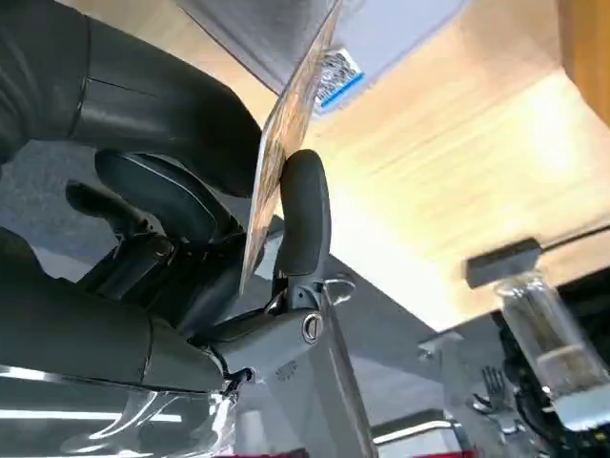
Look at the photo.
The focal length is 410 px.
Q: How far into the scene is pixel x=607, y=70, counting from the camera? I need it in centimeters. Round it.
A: Approximately 23 centimeters
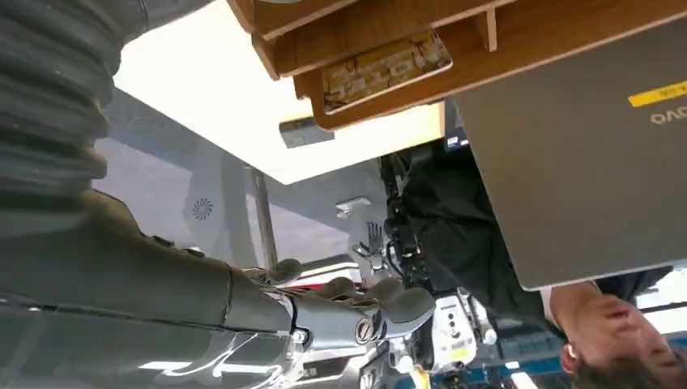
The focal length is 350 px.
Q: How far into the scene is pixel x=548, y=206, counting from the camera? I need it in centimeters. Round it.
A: Approximately 30 centimeters
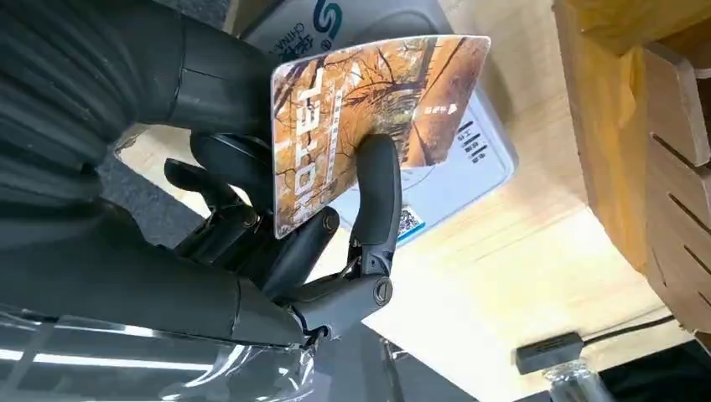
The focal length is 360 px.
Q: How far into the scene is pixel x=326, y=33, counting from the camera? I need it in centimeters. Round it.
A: Approximately 16 centimeters
